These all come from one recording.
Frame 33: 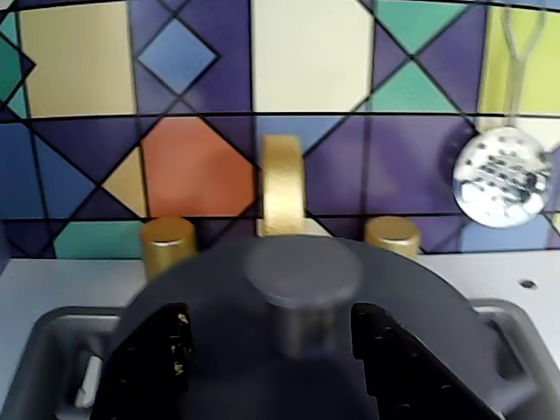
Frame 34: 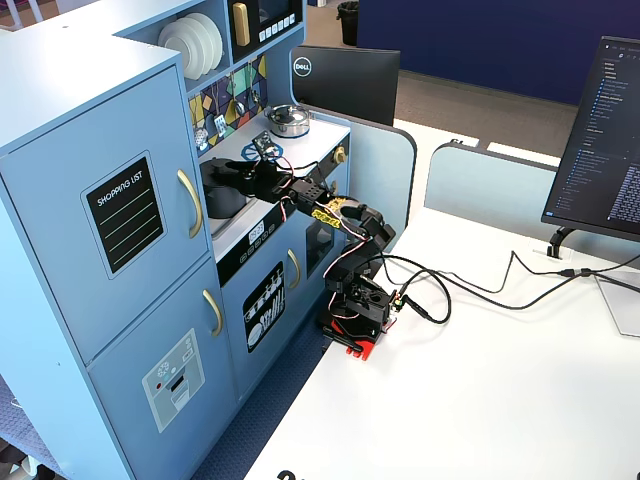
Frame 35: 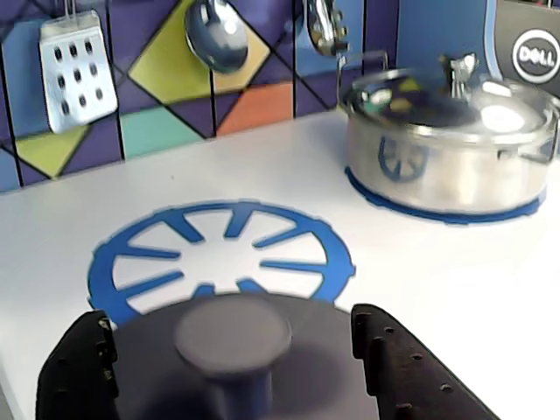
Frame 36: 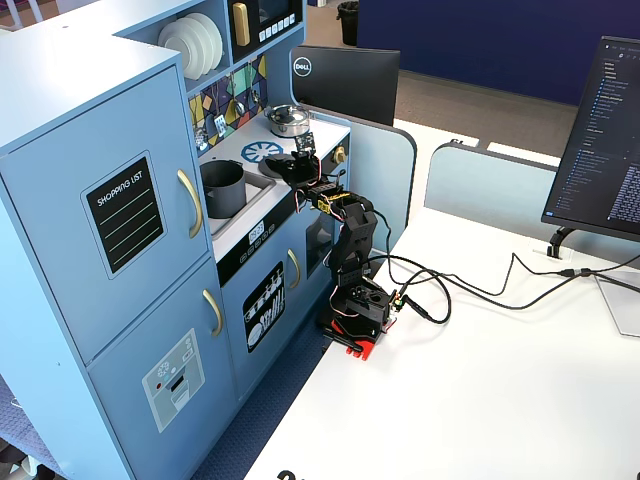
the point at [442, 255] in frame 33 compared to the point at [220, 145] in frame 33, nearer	the point at [220, 145] in frame 33
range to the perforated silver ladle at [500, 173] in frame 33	263 millimetres
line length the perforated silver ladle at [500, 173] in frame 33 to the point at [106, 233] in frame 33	193 millimetres
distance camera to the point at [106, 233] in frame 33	283 millimetres
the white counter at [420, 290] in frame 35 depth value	184 millimetres
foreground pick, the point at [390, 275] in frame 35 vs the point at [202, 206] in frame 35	the point at [390, 275] in frame 35
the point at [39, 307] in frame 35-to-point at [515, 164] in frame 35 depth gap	44 millimetres
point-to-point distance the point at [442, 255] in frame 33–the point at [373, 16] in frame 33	134 millimetres
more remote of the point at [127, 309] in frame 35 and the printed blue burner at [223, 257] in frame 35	the printed blue burner at [223, 257] in frame 35
